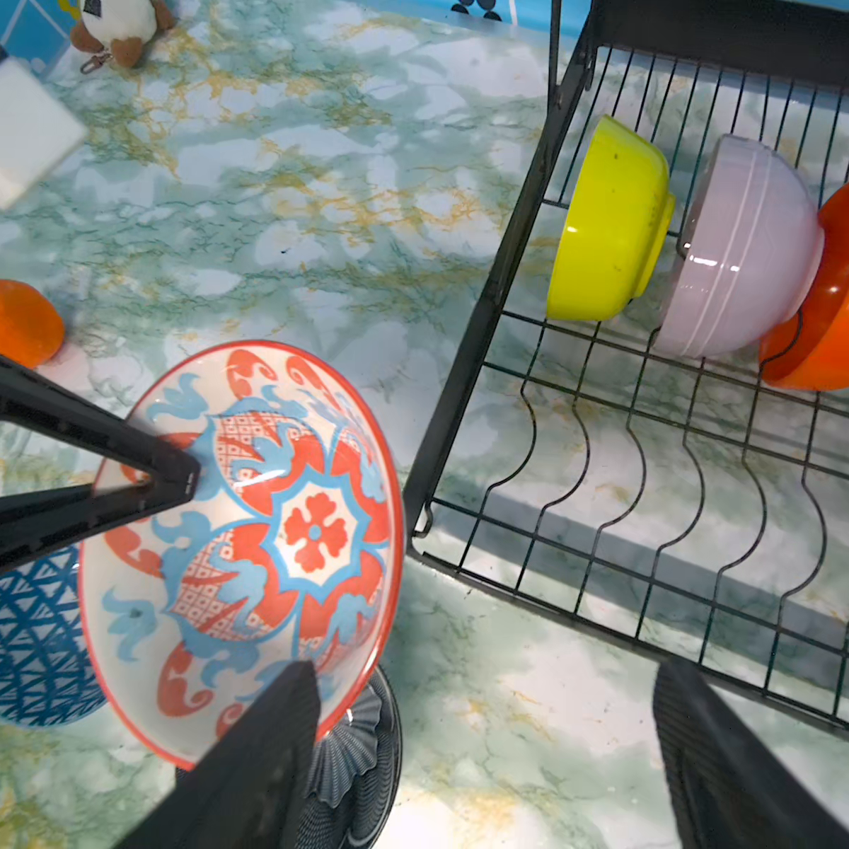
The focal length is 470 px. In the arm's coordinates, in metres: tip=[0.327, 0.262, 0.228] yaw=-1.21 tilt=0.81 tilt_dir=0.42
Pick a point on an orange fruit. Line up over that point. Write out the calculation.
Orange fruit: pixel (5, 313)
Going straight down, the gripper lands at: (492, 625)
Gap right in the picture ≈ -0.343 m
Gap up in the picture ≈ 0.186 m
Picture right, in the arm's axes = (cos(yaw), sin(yaw)) = (cos(-1.21), sin(-1.21)) = (0.353, -0.936)
Picture up, in the arm's axes = (-sin(yaw), cos(yaw)) = (0.936, 0.353)
Move = gap right × picture right + gap up × picture up = -0.343 × (0.353, -0.936) + 0.186 × (0.936, 0.353) = (0.053, 0.387) m
New position = tip + move = (0.327, 0.262) + (0.053, 0.387) = (0.380, 0.649) m
Length of the move = √(0.053² + 0.387²) = 0.391 m
Lined up before moving (within 0.02 m)? 0.391 ≥ 0.02, so no
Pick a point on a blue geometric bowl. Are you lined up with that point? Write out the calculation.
Blue geometric bowl: pixel (29, 667)
Going straight down, the gripper lands at: (492, 625)
Gap right in the picture ≈ -0.272 m
Gap up in the picture ≈ -0.024 m
Picture right, in the arm's axes = (cos(yaw), sin(yaw)) = (cos(-1.21), sin(-1.21)) = (0.353, -0.936)
Picture up, in the arm's axes = (-sin(yaw), cos(yaw)) = (0.936, 0.353)
Move = gap right × picture right + gap up × picture up = -0.272 × (0.353, -0.936) + (-0.024) × (0.936, 0.353) = (-0.118, 0.246) m
New position = tip + move = (0.327, 0.262) + (-0.118, 0.246) = (0.209, 0.508) m
Length of the move = √((-0.118)² + 0.246²) = 0.273 m
Lined up (within 0.02 m)? 0.273 ≥ 0.02, so no
